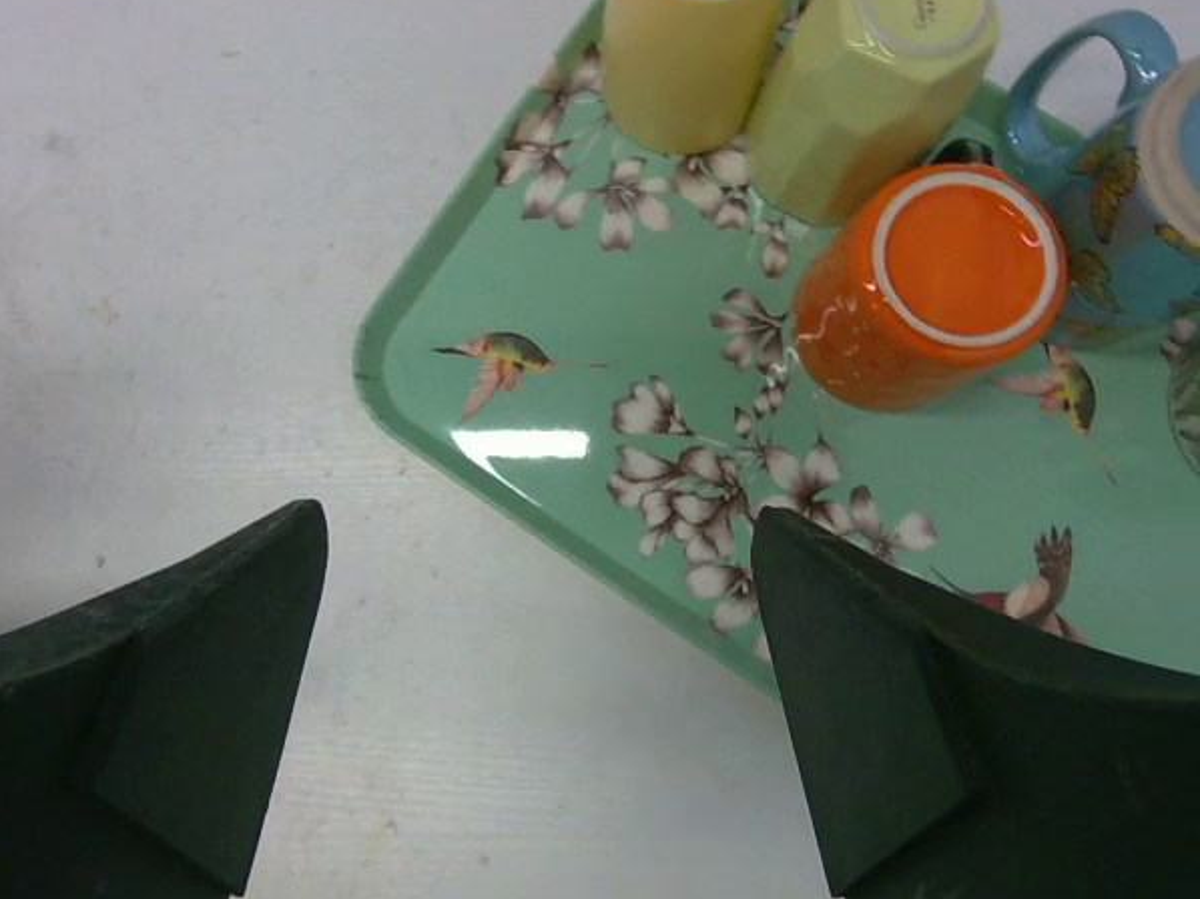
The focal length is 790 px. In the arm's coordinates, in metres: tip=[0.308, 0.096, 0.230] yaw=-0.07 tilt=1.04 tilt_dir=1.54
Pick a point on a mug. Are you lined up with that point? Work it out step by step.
Mug: pixel (1122, 197)
Going straight down, the gripper lands at: (570, 541)
Gap right in the picture: about 0.204 m
Gap up in the picture: about 0.124 m
Picture right, in the arm's axes = (cos(yaw), sin(yaw)) = (cos(-0.07), sin(-0.07)) = (0.998, -0.070)
Picture up, in the arm's axes = (-sin(yaw), cos(yaw)) = (0.070, 0.998)
Move = gap right * picture right + gap up * picture up = 0.204 * (0.998, -0.070) + 0.124 * (0.070, 0.998) = (0.212, 0.109) m
Target = tip + move = (0.308, 0.096) + (0.212, 0.109) = (0.520, 0.205) m
Distance to move = sqrt(0.212^2 + 0.109^2) = 0.238 m
Lined up (within 0.02 m)? 0.238 >= 0.02, so no
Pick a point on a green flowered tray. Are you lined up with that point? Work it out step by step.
Green flowered tray: pixel (578, 342)
Going straight down, the gripper lands at: (570, 541)
Gap right in the picture: about 0.004 m
Gap up in the picture: about 0.097 m
Picture right, in the arm's axes = (cos(yaw), sin(yaw)) = (cos(-0.07), sin(-0.07)) = (0.998, -0.070)
Picture up, in the arm's axes = (-sin(yaw), cos(yaw)) = (0.070, 0.998)
Move = gap right * picture right + gap up * picture up = 0.004 * (0.998, -0.070) + 0.097 * (0.070, 0.998) = (0.011, 0.097) m
Target = tip + move = (0.308, 0.096) + (0.011, 0.097) = (0.319, 0.193) m
Distance to move = sqrt(0.011^2 + 0.097^2) = 0.098 m
Lined up (within 0.02 m)? 0.098 >= 0.02, so no
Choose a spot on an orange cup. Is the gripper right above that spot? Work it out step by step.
Orange cup: pixel (940, 283)
Going straight down, the gripper lands at: (570, 541)
Gap right in the picture: about 0.142 m
Gap up in the picture: about 0.095 m
Picture right, in the arm's axes = (cos(yaw), sin(yaw)) = (cos(-0.07), sin(-0.07)) = (0.998, -0.070)
Picture up, in the arm's axes = (-sin(yaw), cos(yaw)) = (0.070, 0.998)
Move = gap right * picture right + gap up * picture up = 0.142 * (0.998, -0.070) + 0.095 * (0.070, 0.998) = (0.148, 0.085) m
Target = tip + move = (0.308, 0.096) + (0.148, 0.085) = (0.456, 0.181) m
Distance to move = sqrt(0.148^2 + 0.085^2) = 0.171 m
Lined up (within 0.02 m)? 0.171 >= 0.02, so no
